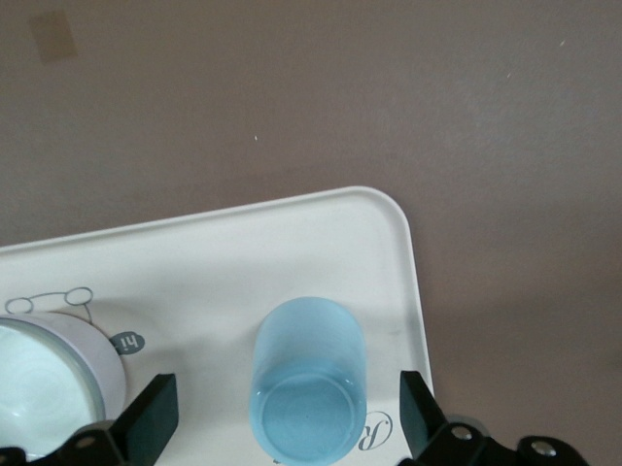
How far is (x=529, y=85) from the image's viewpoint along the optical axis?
0.245 metres

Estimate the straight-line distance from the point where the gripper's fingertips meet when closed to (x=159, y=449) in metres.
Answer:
0.056

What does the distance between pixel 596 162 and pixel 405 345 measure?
0.177m

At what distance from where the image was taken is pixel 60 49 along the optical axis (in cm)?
24.0

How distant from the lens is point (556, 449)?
0.307ft

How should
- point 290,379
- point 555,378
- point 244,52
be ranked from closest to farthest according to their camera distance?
1. point 290,379
2. point 244,52
3. point 555,378

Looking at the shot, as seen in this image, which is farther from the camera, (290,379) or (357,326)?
(357,326)

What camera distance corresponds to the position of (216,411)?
259 millimetres

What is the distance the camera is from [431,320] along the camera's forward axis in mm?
258

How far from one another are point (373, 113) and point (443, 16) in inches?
2.99

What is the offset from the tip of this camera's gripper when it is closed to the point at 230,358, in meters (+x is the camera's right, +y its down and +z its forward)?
(-0.046, 0.021, 0.092)

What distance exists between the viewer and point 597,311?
25.8 centimetres

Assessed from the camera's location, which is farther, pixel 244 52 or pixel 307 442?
pixel 244 52

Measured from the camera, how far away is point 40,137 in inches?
9.63

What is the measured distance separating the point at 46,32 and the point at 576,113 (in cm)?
34.9

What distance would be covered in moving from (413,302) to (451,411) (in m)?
0.084

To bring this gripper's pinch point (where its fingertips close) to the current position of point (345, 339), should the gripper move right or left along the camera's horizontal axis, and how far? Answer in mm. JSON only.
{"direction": "right", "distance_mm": 28}

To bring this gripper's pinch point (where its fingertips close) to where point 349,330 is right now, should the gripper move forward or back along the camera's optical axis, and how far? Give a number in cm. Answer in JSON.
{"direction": "forward", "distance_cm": 7.7}

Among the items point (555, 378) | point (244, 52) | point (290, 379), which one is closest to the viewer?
point (290, 379)

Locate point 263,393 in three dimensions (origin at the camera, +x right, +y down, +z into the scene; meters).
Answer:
(-0.021, 0.065, 0.156)

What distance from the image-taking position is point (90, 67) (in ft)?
0.792

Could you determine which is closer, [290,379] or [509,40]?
[290,379]

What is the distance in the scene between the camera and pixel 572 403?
263mm

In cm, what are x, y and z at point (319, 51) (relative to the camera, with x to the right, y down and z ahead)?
(0.3, -12.0, 24.2)

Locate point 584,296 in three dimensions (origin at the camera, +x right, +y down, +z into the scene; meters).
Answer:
(0.187, 0.041, 0.258)

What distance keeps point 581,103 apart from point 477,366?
190mm

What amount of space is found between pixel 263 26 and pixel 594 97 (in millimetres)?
222
